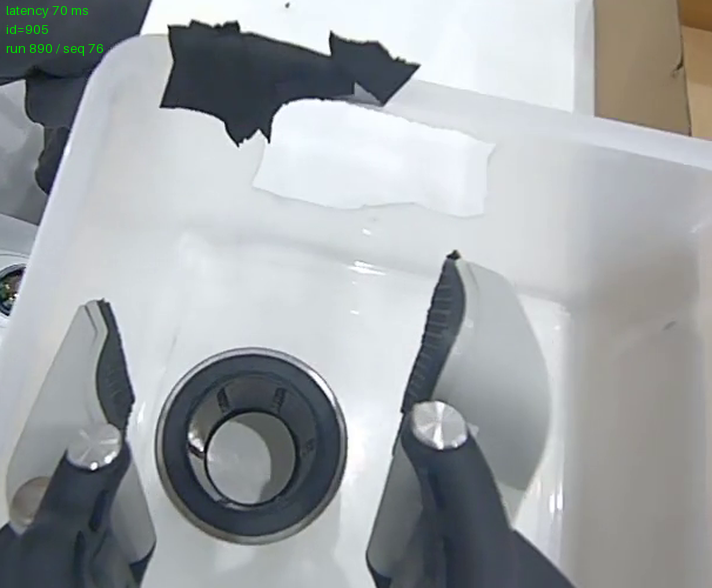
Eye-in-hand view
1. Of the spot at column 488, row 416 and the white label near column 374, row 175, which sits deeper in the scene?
The white label near column 374, row 175
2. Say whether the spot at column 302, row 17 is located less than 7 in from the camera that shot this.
Nope
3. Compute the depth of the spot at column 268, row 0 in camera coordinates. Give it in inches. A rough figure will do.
11 in
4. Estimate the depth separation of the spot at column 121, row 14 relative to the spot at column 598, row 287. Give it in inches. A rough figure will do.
6 in
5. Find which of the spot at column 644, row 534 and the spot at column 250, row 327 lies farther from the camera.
The spot at column 250, row 327
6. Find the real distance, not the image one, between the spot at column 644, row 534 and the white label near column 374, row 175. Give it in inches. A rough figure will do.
6 in
